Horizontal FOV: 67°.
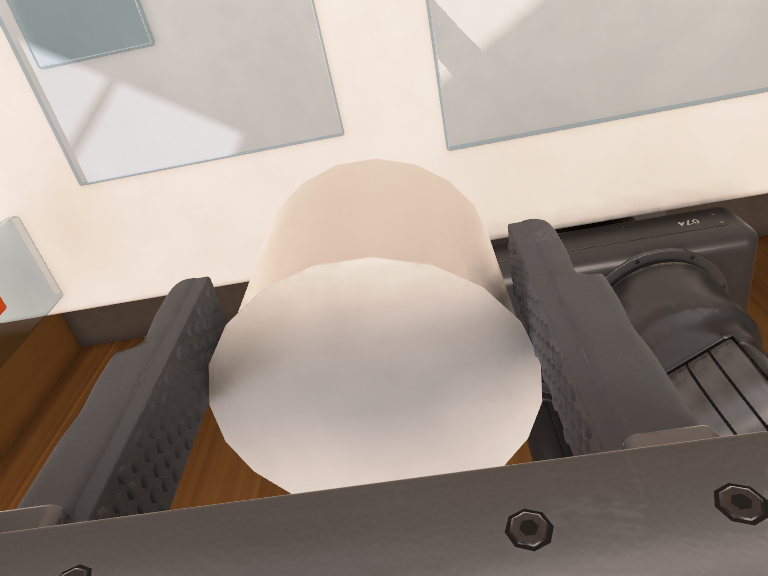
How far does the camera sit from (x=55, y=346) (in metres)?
1.649

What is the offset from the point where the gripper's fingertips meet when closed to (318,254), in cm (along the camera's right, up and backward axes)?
(-0.9, 0.6, 2.5)

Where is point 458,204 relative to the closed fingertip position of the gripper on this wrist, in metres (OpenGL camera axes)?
(0.027, 0.022, -0.013)

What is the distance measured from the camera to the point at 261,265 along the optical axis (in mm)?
150

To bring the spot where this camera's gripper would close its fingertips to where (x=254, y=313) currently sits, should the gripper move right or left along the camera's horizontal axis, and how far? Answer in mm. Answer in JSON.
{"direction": "left", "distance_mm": 22}

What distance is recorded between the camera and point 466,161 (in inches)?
26.64

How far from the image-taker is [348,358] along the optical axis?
133 millimetres

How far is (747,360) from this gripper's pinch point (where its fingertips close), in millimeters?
496

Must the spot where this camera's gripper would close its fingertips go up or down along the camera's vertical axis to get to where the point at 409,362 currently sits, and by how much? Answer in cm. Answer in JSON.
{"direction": "down", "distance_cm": 1.9}

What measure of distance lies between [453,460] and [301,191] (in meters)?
0.087

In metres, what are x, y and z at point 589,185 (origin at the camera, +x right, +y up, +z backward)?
(0.243, 0.121, -0.692)

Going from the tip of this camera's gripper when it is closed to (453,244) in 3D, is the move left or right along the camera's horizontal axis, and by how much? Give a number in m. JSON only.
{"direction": "right", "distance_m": 0.022}

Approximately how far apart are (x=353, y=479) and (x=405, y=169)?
0.088 meters

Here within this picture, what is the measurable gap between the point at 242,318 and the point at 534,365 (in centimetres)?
6.7

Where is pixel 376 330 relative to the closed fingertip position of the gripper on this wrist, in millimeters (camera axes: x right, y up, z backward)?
(4, -11, 25)

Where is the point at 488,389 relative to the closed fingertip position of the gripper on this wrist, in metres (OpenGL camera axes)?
(0.030, -0.026, 0.016)

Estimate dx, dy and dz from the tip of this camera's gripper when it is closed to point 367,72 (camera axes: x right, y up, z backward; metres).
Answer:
(-0.012, 0.229, -0.470)

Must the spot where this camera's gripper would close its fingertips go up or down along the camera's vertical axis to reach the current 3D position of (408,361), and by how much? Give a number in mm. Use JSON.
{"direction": "down", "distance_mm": 18}

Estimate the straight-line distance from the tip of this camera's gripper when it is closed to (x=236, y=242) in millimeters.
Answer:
607

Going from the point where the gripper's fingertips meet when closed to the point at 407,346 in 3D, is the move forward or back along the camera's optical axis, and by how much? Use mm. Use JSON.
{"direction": "back", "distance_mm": 23}
